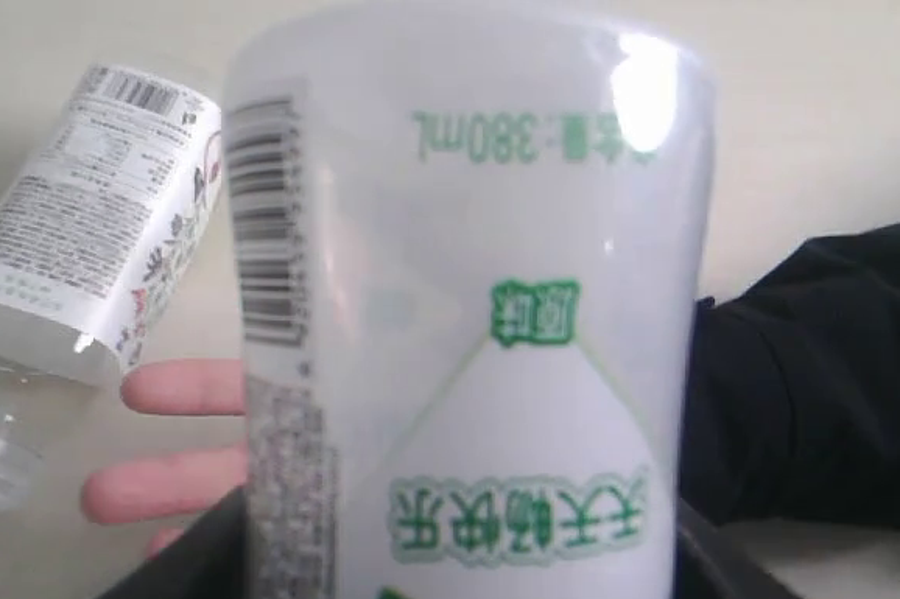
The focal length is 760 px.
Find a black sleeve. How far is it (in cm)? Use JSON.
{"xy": [822, 388], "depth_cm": 29.2}
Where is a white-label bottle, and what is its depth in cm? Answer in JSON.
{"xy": [469, 182], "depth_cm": 7.3}
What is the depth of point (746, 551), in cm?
35.6
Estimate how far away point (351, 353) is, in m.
0.075
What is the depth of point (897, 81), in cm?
53.3
